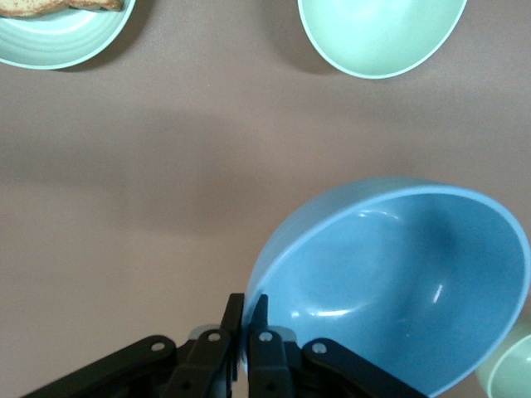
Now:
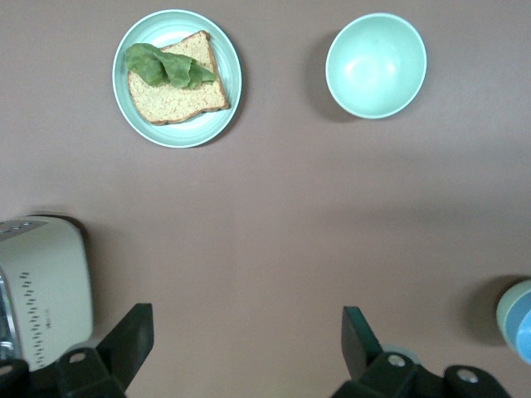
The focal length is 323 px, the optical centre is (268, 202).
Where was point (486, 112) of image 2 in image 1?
[512, 97]
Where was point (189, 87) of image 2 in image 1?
out of view
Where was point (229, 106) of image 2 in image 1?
[120, 6]
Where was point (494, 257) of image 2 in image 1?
hidden
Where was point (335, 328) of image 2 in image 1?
hidden
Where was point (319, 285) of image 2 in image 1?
[242, 291]
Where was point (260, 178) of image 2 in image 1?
[170, 140]
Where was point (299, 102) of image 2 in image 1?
[246, 24]
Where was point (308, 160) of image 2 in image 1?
[248, 123]
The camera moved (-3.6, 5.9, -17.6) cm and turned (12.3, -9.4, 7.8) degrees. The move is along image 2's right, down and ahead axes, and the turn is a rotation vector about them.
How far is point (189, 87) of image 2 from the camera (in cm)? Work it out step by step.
Same point in image 1: out of view, so can't triangulate
Depth ≈ 48.0 cm
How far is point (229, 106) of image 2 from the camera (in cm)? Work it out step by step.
Same point in image 1: (120, 6)
Lens distortion: small
Corrected for the turn = (120, 6) rotated by (-12.3, 9.4, -7.8) degrees = (173, 114)
Shift in x = 173 - 229 = -56 px
Pixels from centre = 173 - 268 = -95 px
Depth = (focal length · move right - pixels from centre · move ahead) / shift = (323 · (-3.6) - (-95) · (-17.6)) / (-56) = (-1162.8 - 1672) / (-56) = -2834.8 / (-56) = 50.6 cm
